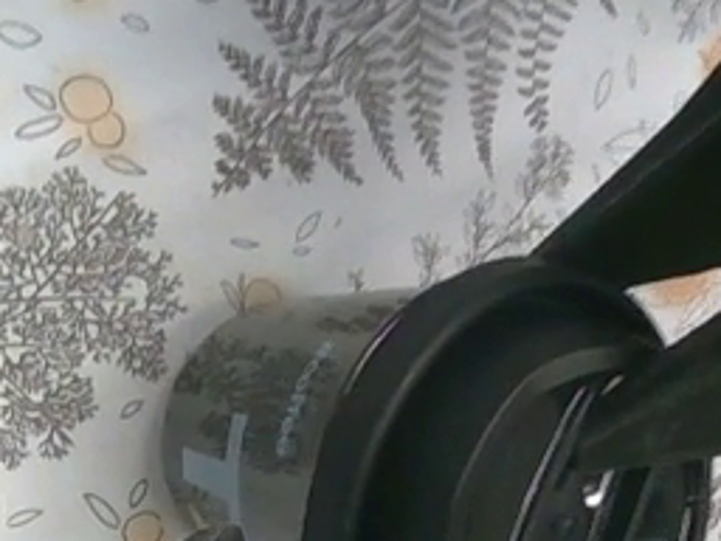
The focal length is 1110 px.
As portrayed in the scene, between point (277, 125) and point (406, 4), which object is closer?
point (277, 125)

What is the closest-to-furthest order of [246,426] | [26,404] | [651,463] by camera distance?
[651,463] < [246,426] < [26,404]

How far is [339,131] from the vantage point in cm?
28.2

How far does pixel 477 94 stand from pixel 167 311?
0.106 m

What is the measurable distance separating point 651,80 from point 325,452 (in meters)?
0.215

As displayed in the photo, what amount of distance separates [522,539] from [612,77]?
0.641 feet

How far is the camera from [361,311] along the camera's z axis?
8.59 inches

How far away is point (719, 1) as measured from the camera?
1.183 ft

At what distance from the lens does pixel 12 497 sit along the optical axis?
0.237 metres

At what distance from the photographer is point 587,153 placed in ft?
1.082

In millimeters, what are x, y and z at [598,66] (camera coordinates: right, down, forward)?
(70, -59, 331)

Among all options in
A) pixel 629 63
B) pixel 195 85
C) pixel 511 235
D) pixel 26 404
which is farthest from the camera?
pixel 629 63

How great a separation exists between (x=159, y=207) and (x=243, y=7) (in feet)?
0.166

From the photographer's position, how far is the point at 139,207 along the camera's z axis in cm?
25.3

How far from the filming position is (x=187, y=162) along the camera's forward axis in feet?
0.850

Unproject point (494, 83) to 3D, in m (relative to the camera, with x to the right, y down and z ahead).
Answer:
(0.037, -0.050, 0.309)

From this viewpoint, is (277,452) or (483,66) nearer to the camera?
(277,452)

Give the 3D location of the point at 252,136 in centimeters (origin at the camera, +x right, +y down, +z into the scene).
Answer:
(-2.5, -3.0, 26.8)

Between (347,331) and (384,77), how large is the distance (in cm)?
10.1

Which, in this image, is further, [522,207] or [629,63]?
[629,63]

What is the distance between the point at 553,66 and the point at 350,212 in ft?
0.265

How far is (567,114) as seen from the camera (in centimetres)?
32.5

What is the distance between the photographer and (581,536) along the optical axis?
0.187 meters
